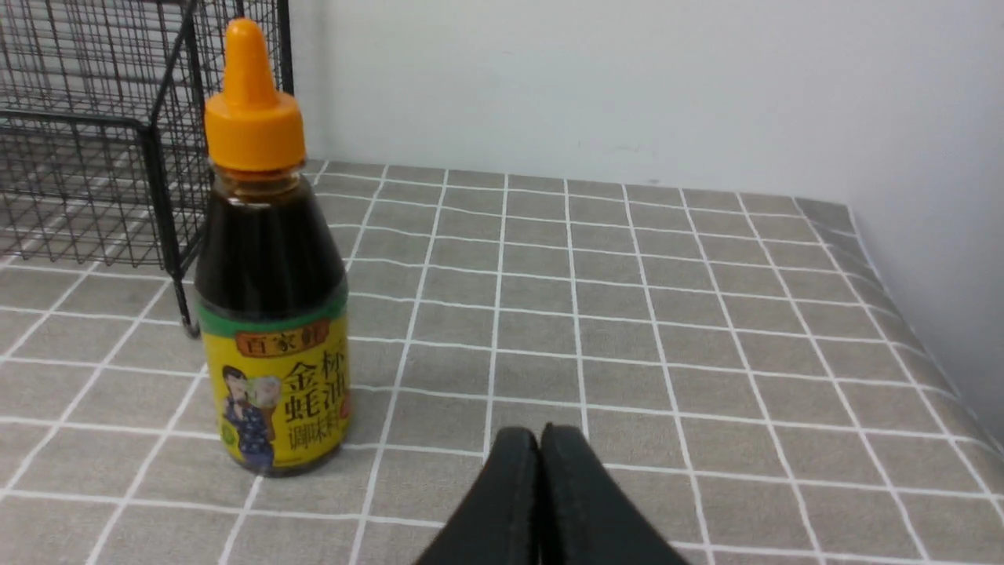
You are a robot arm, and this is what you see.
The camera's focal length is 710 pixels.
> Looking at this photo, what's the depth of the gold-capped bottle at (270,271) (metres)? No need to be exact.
~0.26 m
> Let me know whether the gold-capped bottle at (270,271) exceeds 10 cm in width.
no
